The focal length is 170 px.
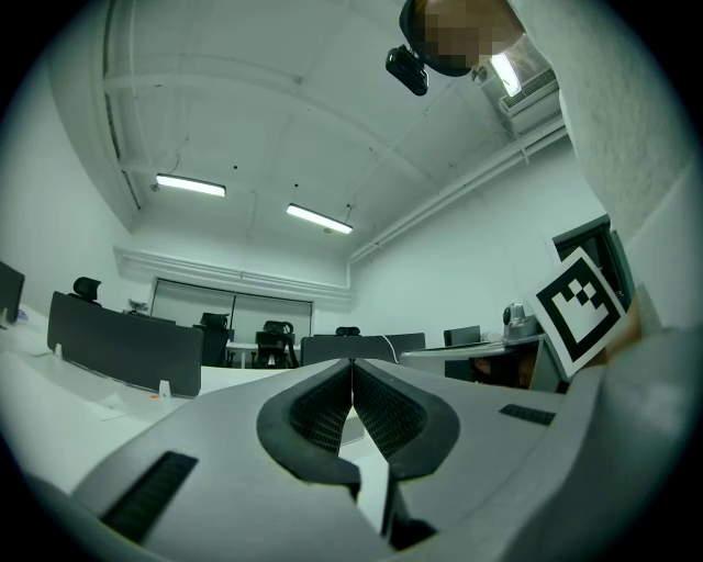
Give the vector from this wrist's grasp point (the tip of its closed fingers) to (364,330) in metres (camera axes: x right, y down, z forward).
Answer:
(0.297, 1.140, 3.631)

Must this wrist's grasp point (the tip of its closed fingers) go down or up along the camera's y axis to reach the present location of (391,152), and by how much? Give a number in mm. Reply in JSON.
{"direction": "up", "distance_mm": 1925}

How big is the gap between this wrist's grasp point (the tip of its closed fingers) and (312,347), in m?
0.584

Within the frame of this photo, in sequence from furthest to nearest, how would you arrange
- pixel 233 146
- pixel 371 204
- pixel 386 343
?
pixel 371 204
pixel 233 146
pixel 386 343

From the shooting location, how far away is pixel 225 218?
116.66 inches

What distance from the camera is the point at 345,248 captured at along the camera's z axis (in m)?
4.519

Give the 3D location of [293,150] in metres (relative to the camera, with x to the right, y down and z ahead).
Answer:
(-0.852, -1.929, 2.034)

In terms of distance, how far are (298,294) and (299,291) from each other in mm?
89

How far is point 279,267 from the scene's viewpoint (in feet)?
11.393

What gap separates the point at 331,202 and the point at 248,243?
196.0 cm

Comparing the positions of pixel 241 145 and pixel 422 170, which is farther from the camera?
pixel 422 170

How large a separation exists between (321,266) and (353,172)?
2291mm

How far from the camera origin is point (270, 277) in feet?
10.033

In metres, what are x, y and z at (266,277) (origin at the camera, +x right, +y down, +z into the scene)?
(-1.647, -0.050, 3.022)

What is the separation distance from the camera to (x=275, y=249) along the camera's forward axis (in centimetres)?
351.0

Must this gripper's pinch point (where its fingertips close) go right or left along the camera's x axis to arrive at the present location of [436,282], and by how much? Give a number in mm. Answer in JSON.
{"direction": "right", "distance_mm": 1413}

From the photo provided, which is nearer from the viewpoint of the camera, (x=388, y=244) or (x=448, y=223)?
(x=448, y=223)

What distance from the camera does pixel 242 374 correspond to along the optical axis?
80.7 cm

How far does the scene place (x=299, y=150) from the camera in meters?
2.042

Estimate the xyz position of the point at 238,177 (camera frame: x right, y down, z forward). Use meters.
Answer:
(-1.947, -1.787, 2.284)

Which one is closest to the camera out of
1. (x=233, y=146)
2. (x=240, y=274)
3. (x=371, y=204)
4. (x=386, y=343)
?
(x=386, y=343)

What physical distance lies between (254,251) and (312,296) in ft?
5.352

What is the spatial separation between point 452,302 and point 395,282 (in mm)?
1215

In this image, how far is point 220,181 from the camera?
215.8 centimetres

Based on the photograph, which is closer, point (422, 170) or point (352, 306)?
point (422, 170)

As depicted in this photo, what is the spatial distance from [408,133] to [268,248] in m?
3.372

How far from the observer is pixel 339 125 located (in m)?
1.690
